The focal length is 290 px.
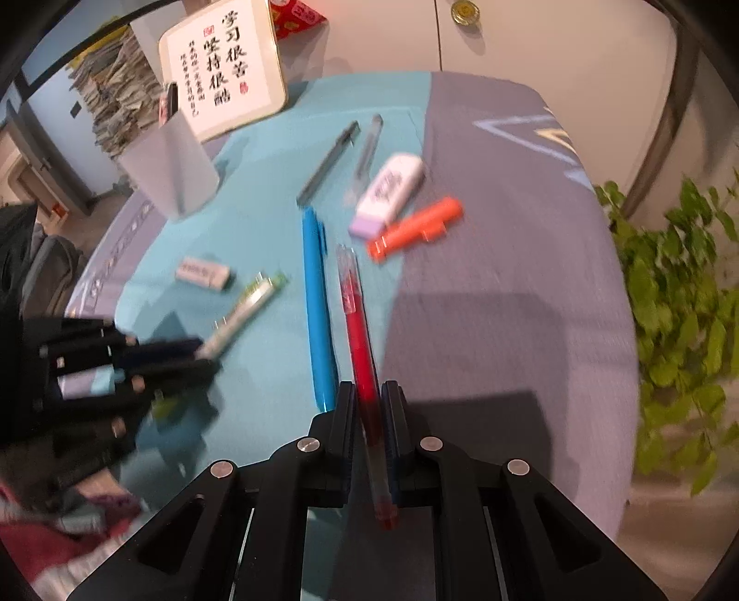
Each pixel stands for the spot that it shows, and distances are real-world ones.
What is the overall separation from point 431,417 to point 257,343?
10.0 cm

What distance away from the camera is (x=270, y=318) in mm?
158

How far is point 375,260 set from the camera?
6.34 inches

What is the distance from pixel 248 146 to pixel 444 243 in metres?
0.269

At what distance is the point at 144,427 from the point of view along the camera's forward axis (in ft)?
0.453

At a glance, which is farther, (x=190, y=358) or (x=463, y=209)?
(x=463, y=209)

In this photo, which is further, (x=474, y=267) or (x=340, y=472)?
(x=474, y=267)

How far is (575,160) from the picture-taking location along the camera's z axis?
0.601ft

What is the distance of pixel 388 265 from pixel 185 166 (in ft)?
0.677

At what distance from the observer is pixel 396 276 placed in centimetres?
15.6

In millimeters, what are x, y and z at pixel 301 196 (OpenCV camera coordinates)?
(-49, -89, 196)

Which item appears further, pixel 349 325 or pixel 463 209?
pixel 463 209

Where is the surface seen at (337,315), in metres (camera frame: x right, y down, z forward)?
(-0.016, 0.000, 0.151)

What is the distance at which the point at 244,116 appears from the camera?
299 millimetres

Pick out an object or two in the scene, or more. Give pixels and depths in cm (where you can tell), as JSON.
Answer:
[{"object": "blue pen", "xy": [319, 301], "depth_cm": 15.0}, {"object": "red pen", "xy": [358, 323], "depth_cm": 14.2}, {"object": "plant", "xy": [683, 287]}]

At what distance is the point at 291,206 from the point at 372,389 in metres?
0.151

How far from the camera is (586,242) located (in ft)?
0.478

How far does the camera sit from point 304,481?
67 millimetres
